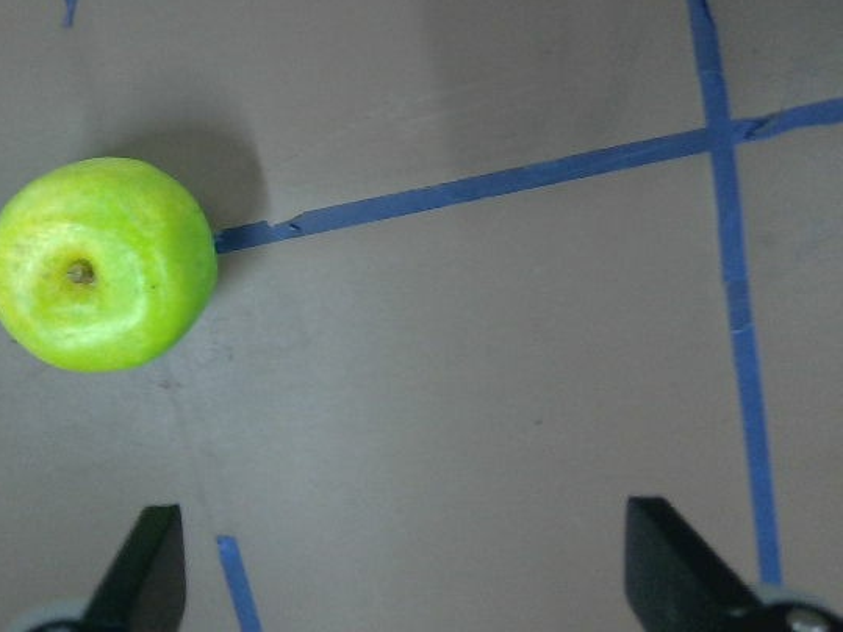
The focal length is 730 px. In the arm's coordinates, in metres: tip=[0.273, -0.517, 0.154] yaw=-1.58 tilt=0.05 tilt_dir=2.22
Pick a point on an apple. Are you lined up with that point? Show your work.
Apple: at (100, 265)
Spot straight below the gripper: (388, 336)
Gap right in the image ~ -0.100 m
Gap up in the image ~ 0.044 m
Image right, in the arm's axes = (cos(yaw), sin(yaw)) = (cos(-1.58), sin(-1.58)) = (-0.009, -1.000)
Image up, in the arm's axes = (-sin(yaw), cos(yaw)) = (1.000, -0.009)
Move = gap right * image right + gap up * image up = -0.100 * (-0.009, -1.000) + 0.044 * (1.000, -0.009) = (0.045, 0.100) m
Goal = tip + move = (0.273, -0.517) + (0.045, 0.100) = (0.318, -0.417) m
Distance to move = sqrt(0.045**2 + 0.100**2) = 0.110 m
Lined up (within 0.02 m)? 0.110 >= 0.02, so no
